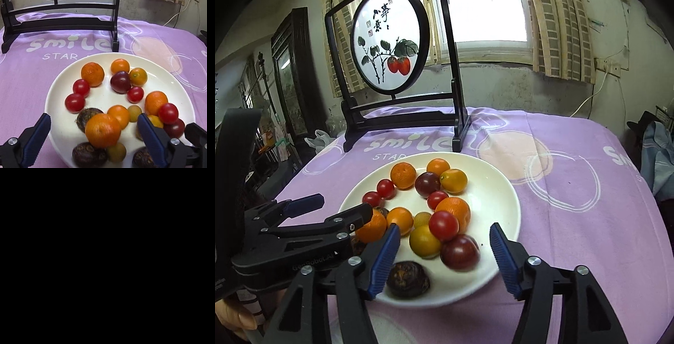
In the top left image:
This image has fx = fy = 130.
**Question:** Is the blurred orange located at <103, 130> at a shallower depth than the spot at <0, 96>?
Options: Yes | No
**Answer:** Yes

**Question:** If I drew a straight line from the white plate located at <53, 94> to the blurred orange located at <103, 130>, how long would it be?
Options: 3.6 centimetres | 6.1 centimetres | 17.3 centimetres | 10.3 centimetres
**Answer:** 10.3 centimetres

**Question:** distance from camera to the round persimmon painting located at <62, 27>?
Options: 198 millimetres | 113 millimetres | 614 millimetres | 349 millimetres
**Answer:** 349 millimetres

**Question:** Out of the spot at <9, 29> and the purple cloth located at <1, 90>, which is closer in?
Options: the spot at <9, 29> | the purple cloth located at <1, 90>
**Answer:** the purple cloth located at <1, 90>

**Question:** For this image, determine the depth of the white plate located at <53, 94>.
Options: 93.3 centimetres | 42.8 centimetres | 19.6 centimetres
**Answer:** 19.6 centimetres

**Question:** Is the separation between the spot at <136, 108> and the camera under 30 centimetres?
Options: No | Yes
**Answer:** Yes

